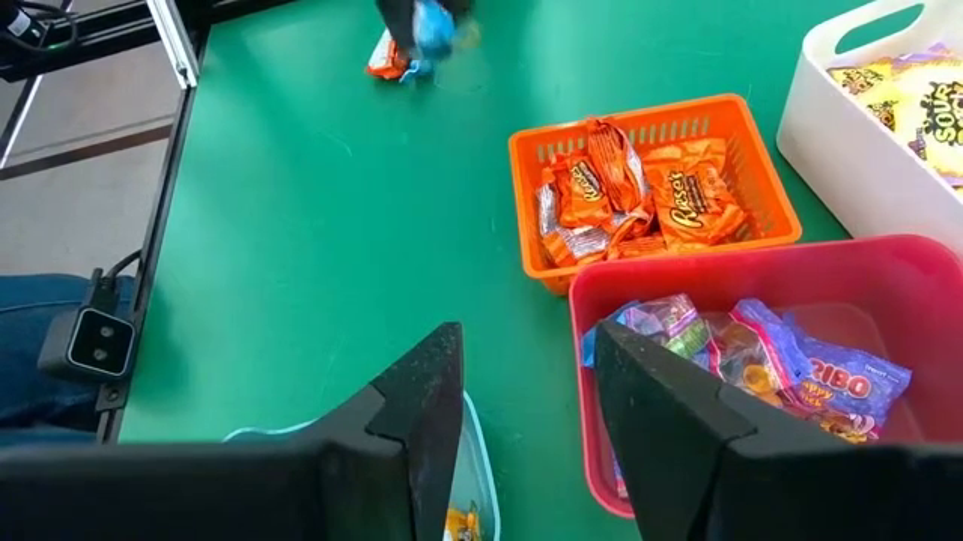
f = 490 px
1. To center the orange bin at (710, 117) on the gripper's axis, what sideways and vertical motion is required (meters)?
0.14 meters right, 0.04 meters up
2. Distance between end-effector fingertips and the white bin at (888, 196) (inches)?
approximately 11 inches
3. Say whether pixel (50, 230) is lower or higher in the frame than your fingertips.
higher
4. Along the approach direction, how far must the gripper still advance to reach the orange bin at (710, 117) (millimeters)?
approximately 241 millimeters
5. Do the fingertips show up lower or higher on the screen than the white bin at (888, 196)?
lower
